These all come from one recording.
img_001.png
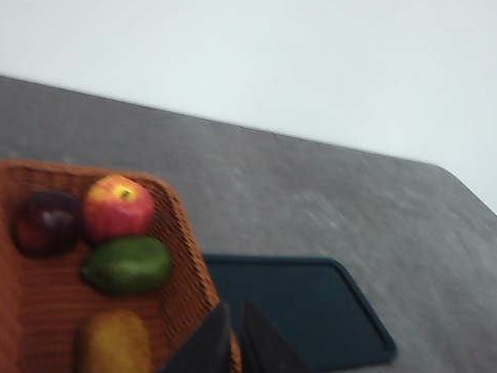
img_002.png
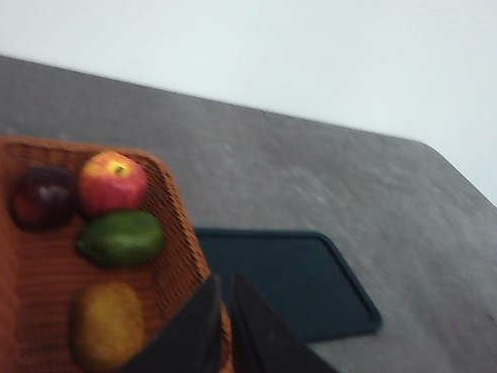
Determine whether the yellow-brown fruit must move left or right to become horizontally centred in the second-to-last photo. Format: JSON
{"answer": "right"}

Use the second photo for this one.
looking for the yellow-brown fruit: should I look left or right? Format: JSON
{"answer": "left"}

